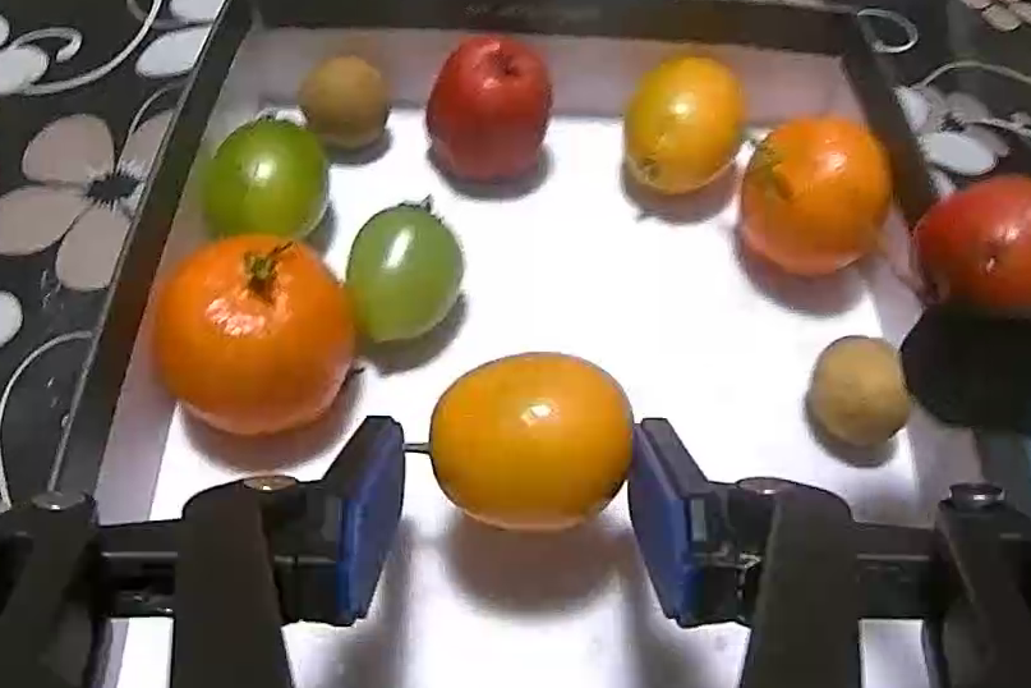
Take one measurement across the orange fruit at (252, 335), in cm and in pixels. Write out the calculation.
Real span ≈ 4.1 cm
Edges: (153, 335), (354, 335)
Apparent span = 354 - 153 = 201 px
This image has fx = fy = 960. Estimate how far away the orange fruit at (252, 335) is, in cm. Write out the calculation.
Distance from the camera = focal length · real span / apparent span = 960 · 4.1 / 201 = 19.6 cm
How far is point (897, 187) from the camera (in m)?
0.224
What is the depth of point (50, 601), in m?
0.074
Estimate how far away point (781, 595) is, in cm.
7.8
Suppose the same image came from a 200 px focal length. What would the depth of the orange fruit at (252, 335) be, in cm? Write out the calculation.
Distance from the camera = focal length · real span / apparent span = 200 · 4.1 / 201 = 4.1 cm
